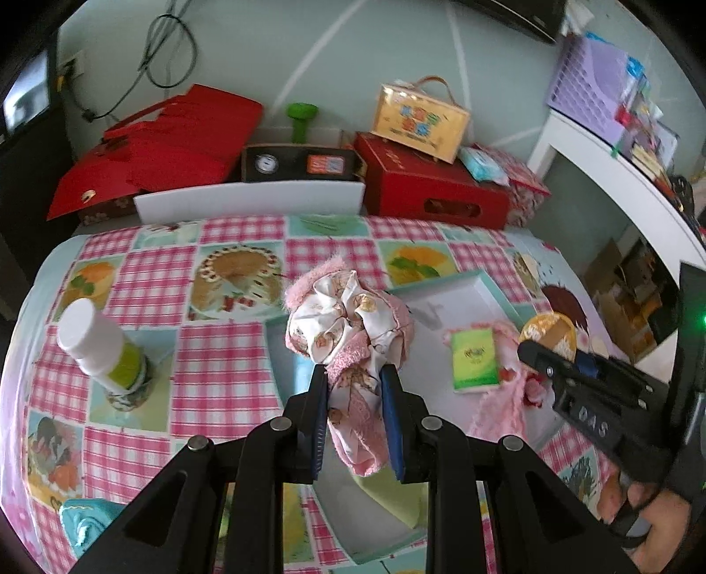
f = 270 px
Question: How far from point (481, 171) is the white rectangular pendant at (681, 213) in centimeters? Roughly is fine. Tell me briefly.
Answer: This image doesn't seem to have a white rectangular pendant in it.

